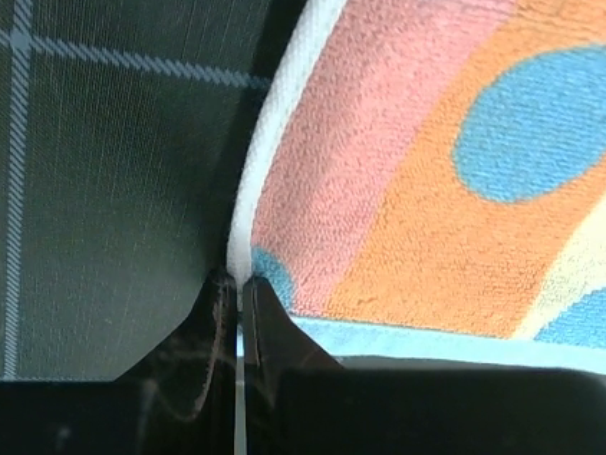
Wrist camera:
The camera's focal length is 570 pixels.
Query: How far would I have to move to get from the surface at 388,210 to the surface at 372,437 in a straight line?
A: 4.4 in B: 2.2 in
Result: A
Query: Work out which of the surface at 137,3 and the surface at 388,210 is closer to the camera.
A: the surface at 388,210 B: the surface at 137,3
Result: B
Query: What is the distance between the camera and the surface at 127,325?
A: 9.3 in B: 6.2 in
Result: B
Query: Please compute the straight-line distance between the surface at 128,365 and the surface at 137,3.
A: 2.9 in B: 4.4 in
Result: B
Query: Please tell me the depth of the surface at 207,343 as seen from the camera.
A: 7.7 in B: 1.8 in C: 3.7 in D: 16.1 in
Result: C
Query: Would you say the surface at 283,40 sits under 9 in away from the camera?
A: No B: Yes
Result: B
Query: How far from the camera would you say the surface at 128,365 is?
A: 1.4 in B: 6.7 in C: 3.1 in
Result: B
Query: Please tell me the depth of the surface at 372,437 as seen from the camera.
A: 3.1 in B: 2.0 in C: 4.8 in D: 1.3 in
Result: D
